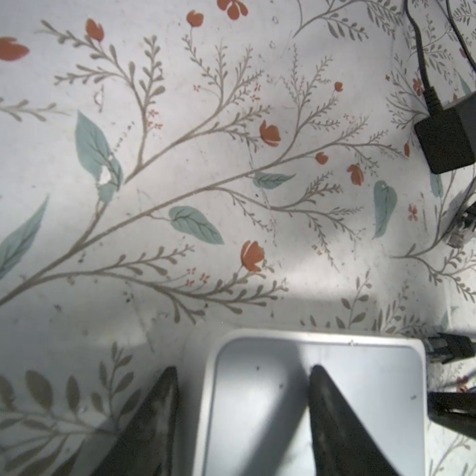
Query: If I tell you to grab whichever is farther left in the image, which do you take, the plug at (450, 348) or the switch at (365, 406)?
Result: the switch
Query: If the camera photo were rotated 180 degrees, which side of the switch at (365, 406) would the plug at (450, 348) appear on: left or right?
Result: left
